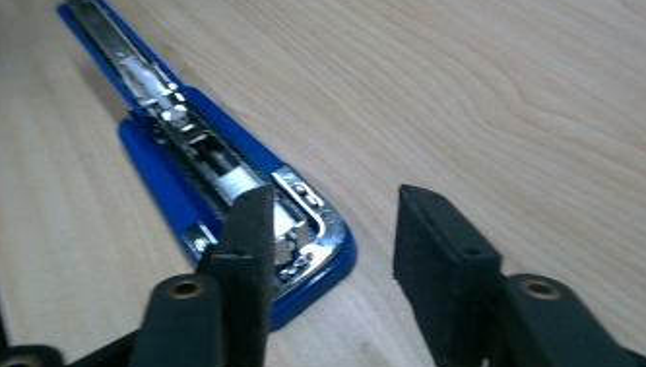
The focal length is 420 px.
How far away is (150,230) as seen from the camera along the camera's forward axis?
0.183 meters

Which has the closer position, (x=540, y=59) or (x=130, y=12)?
(x=540, y=59)

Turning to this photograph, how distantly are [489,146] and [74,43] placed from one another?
0.867ft

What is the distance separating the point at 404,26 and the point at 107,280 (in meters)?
0.213

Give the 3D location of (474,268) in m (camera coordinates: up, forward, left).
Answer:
(-0.014, 0.071, -0.025)

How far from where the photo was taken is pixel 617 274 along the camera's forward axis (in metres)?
0.160

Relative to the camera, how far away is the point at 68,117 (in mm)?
230

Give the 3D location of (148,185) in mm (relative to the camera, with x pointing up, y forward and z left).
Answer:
(-1, 187, 79)

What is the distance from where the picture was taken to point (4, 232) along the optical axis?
186mm

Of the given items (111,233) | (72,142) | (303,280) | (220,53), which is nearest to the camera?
(303,280)

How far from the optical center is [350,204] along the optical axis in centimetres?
18.5

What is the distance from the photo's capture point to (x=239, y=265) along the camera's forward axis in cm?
7.1

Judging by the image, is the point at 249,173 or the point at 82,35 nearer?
the point at 249,173

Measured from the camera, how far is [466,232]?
7.9 cm

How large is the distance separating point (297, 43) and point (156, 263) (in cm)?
15.4

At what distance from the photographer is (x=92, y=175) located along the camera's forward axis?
0.667 ft

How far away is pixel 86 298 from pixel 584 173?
0.217 m

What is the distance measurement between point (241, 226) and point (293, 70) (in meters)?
0.175

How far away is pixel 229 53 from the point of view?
254 mm

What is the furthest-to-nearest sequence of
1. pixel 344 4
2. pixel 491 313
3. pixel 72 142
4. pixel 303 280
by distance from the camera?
pixel 344 4
pixel 72 142
pixel 303 280
pixel 491 313

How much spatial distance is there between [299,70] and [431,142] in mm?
87

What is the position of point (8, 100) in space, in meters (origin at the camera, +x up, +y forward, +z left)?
(0.050, 0.242, 0.189)

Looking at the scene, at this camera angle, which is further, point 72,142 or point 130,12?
point 130,12
